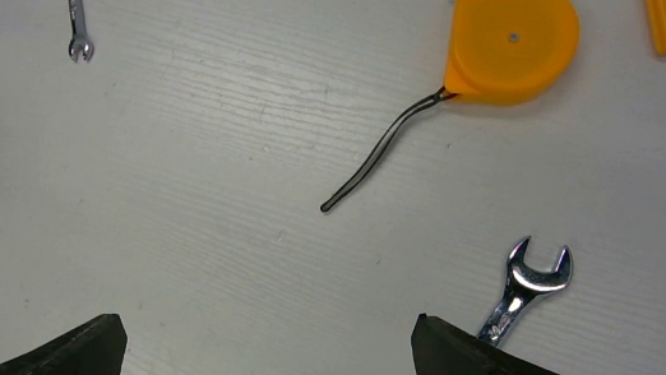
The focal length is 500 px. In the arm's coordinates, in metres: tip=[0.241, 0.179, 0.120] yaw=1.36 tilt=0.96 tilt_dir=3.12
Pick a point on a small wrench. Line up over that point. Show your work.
Small wrench: at (528, 283)
Going straight down, the gripper lands at: (328, 312)
Offset right in the picture: about 0.097 m
Offset up in the picture: about 0.014 m
Picture right, in the arm's axes = (cos(yaw), sin(yaw)) = (cos(1.36), sin(1.36)) = (0.209, 0.978)
Picture up, in the arm's axes = (-sin(yaw), cos(yaw)) = (-0.978, 0.209)
Move = offset right * picture right + offset up * picture up = 0.097 * (0.209, 0.978) + 0.014 * (-0.978, 0.209) = (0.007, 0.098) m
Goal = tip + move = (0.241, 0.179) + (0.007, 0.098) = (0.248, 0.277) m
Distance to move = sqrt(0.007^2 + 0.098^2) = 0.098 m
Lined up to begin with (within 0.02 m)? 0.098 >= 0.02, so no
